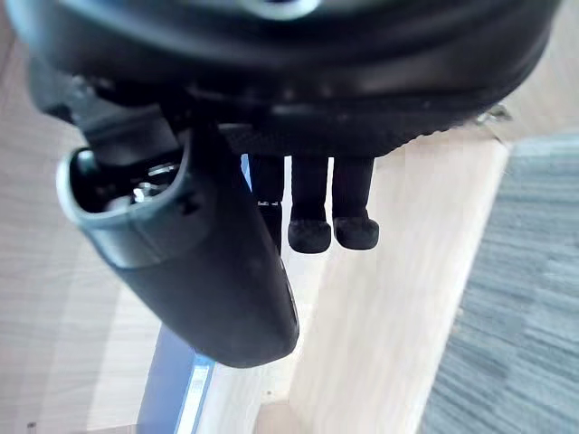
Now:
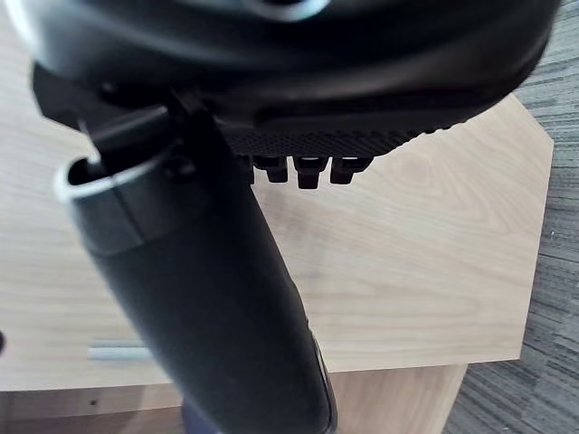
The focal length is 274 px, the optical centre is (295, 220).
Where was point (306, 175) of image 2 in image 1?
moved
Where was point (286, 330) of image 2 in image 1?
on the gripper
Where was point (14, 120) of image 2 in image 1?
out of view
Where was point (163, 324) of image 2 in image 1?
on the gripper
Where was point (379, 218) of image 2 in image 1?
hidden
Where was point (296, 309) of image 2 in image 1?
on the gripper
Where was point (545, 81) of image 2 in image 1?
hidden
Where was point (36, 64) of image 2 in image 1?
on the gripper
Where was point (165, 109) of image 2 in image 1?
on the gripper
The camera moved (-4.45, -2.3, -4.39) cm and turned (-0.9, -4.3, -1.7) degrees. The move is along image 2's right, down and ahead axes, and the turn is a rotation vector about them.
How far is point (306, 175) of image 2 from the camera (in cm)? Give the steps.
In image 1: it moved, so can't triangulate
Depth by eye ~ 13.7 cm
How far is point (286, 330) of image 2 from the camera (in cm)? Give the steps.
In image 1: it moves with the camera, so can't triangulate
Depth by eye ~ 7.1 cm
